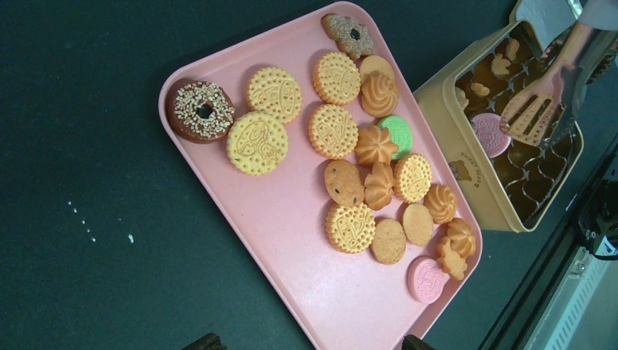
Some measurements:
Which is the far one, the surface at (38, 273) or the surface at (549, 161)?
the surface at (549, 161)
